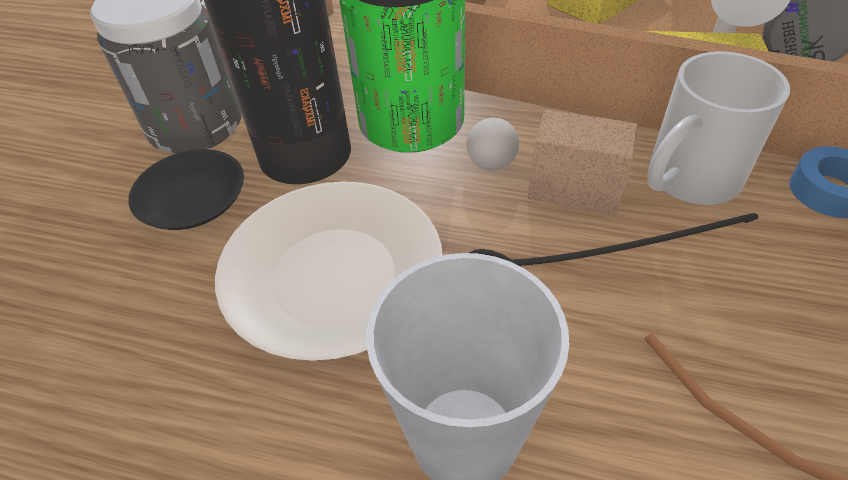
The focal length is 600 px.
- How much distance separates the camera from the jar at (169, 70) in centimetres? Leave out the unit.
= 43.4
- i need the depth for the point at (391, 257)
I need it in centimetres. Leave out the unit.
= 40.9
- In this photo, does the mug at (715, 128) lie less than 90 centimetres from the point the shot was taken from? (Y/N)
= Y.
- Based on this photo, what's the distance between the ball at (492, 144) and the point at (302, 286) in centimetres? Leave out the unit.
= 17.0
